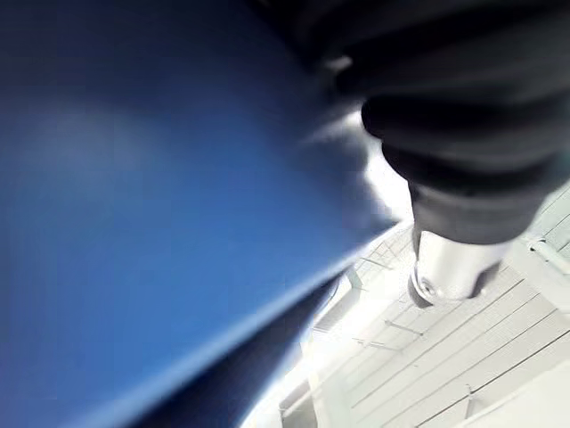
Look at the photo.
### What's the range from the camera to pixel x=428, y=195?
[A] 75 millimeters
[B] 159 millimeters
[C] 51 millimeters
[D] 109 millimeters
D

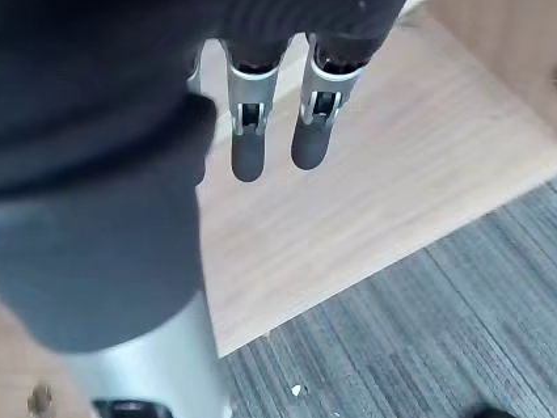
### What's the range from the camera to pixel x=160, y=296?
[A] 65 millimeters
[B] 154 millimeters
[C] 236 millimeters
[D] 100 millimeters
A

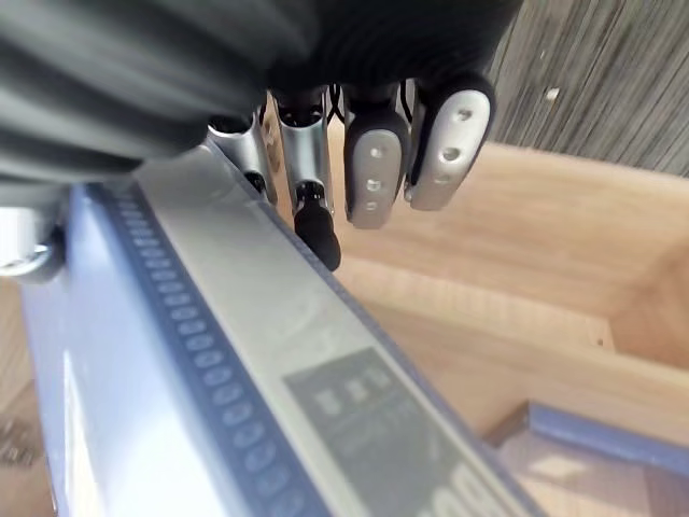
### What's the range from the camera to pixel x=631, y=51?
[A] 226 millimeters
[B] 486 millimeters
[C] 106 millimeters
B

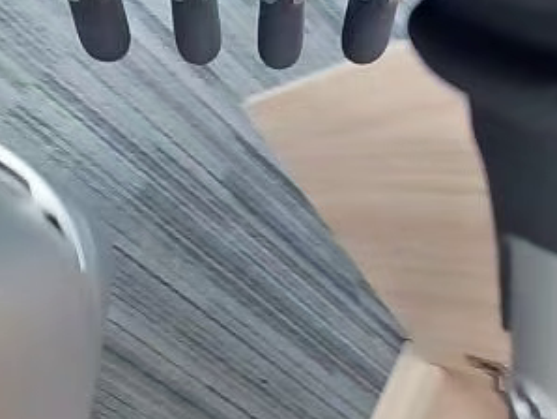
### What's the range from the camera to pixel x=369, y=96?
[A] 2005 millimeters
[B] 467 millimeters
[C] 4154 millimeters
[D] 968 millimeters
B

